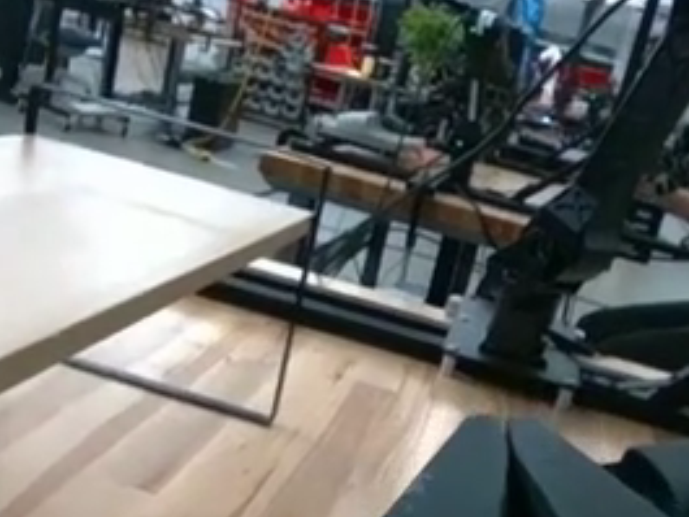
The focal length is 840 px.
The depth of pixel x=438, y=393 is 69 centimeters.
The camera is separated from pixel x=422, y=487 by 8 centimeters.
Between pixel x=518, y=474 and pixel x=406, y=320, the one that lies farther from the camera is pixel x=406, y=320.
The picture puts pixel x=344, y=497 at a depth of 51 centimeters.
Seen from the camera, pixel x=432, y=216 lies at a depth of 178 centimeters.
